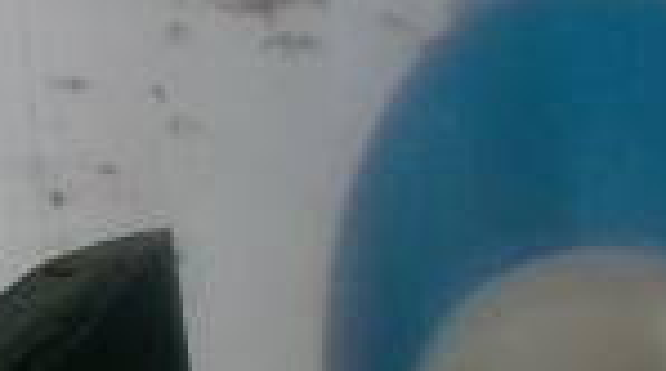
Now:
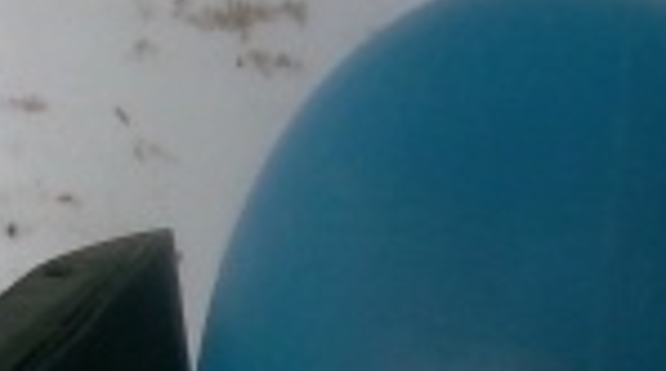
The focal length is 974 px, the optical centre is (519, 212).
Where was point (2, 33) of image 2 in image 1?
[48, 19]
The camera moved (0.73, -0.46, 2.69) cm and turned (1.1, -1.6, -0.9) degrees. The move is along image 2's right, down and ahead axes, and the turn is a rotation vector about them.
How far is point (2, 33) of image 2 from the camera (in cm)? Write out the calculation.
Same point in image 1: (48, 19)
Lens distortion: small
With the camera's turn undone = (48, 19) rotated by (-1.1, 1.6, 0.9) degrees = (86, 34)
Disparity in x = 86 - 2 = 84 px
Pixels from centre = 86 - 519 = -433 px
Depth = (focal length * move right - pixels from centre * move ahead) / disparity = (974 * 0.73 - (-433) * 2.69) / 84 = (711.02 - (-1164.77)) / 84 = 1875.79 / 84 = 22.3 cm
